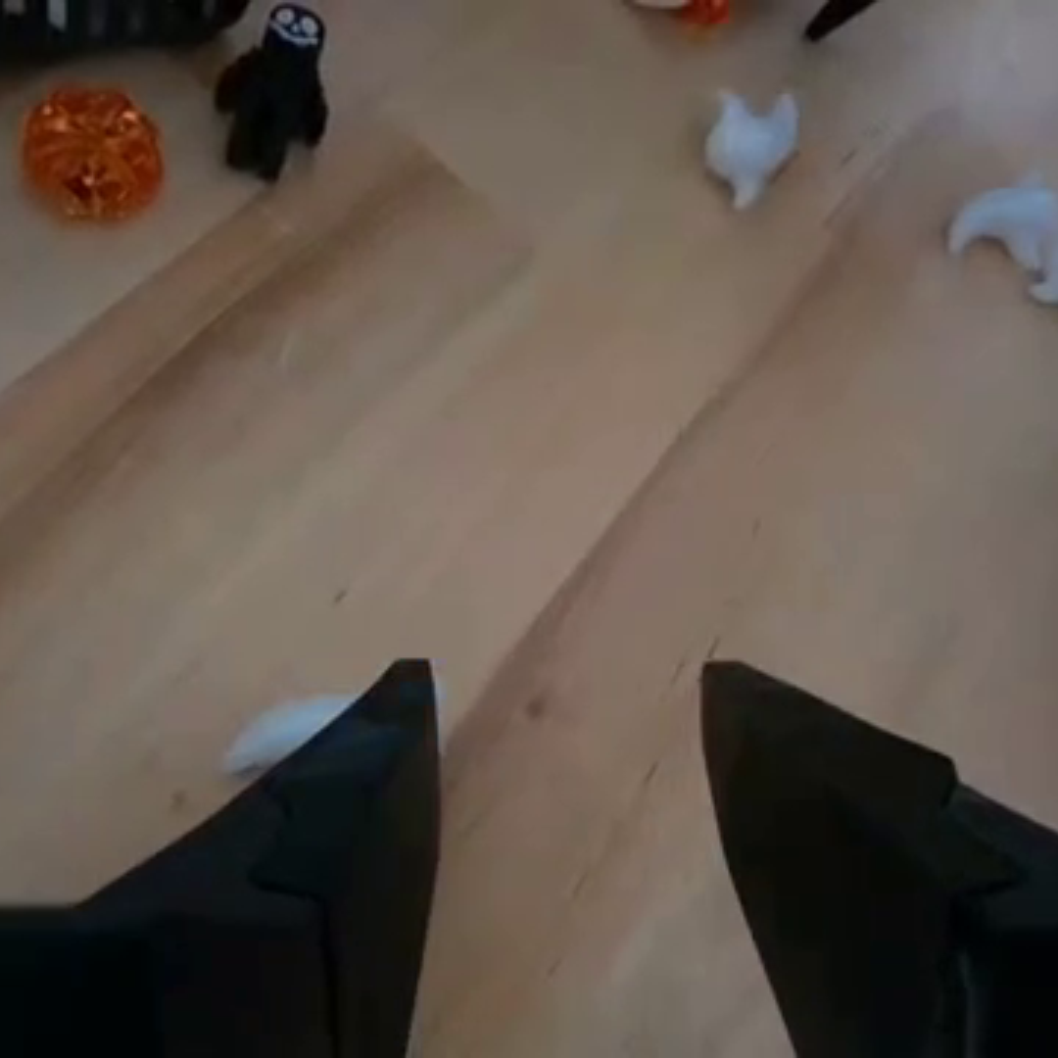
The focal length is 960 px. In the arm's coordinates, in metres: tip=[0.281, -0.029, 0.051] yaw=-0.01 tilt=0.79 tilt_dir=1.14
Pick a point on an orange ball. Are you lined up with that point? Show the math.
Orange ball: at (92, 136)
Spot straight below the gripper: (431, 762)
Offset right in the picture ≈ -0.068 m
Offset up in the picture ≈ 0.102 m
Picture right, in the arm's axes = (cos(yaw), sin(yaw)) = (cos(-0.01), sin(-0.01)) = (1.000, -0.010)
Picture up, in the arm's axes = (-sin(yaw), cos(yaw)) = (0.010, 1.000)
Move = offset right · picture right + offset up · picture up = -0.068 · (1.000, -0.010) + 0.102 · (0.010, 1.000) = (-0.067, 0.103) m
Target = tip + move = (0.281, -0.029) + (-0.067, 0.103) = (0.214, 0.074) m
Length of the move = √((-0.067)² + 0.103²) = 0.123 m
Lined up (within 0.02 m)? 0.123 ≥ 0.02, so no
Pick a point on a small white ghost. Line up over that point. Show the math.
Small white ghost: at (750, 136)
Spot straight below the gripper: (431, 762)
Offset right in the picture ≈ 0.069 m
Offset up in the picture ≈ 0.143 m
Picture right, in the arm's axes = (cos(yaw), sin(yaw)) = (cos(-0.01), sin(-0.01)) = (1.000, -0.010)
Picture up, in the arm's axes = (-sin(yaw), cos(yaw)) = (0.010, 1.000)
Move = offset right · picture right + offset up · picture up = 0.069 · (1.000, -0.010) + 0.143 · (0.010, 1.000) = (0.070, 0.142) m
Target = tip + move = (0.281, -0.029) + (0.070, 0.142) = (0.351, 0.113) m
Length of the move = √(0.070² + 0.142²) = 0.158 m
Already lined up (within 0.02 m)? 0.158 ≥ 0.02, so no
